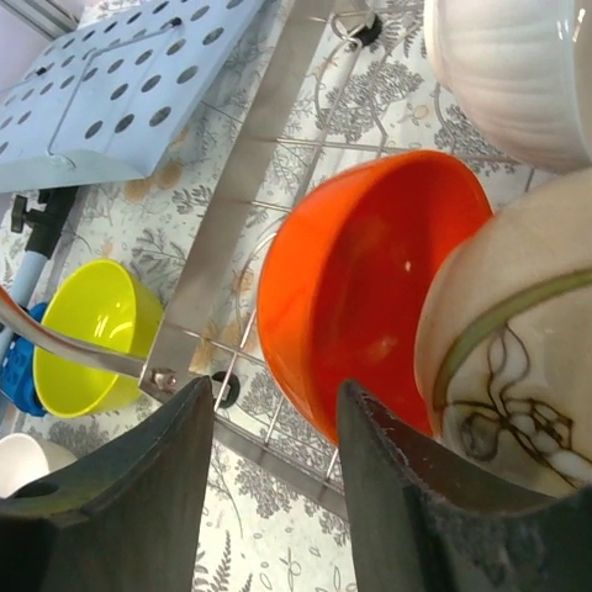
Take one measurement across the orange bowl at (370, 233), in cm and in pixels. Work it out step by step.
True size ≈ 9.3 cm
Edges: (323, 433), (401, 154)
Size in the image = sqrt((401 - 323)^2 + (433 - 154)^2) = 290 px
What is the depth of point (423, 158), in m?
0.17
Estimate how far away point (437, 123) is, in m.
0.31
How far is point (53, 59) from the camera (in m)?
0.61
